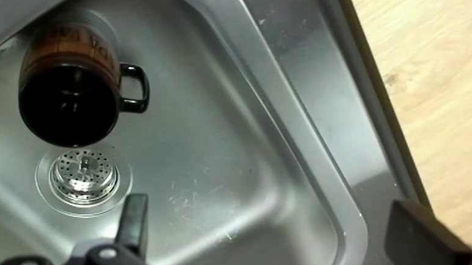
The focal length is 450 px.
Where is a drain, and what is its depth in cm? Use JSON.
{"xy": [85, 175], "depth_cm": 58.0}
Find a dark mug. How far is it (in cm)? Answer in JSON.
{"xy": [71, 101], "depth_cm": 40.1}
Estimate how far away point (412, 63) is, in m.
0.38
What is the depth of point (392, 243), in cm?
15.8
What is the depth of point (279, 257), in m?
0.59
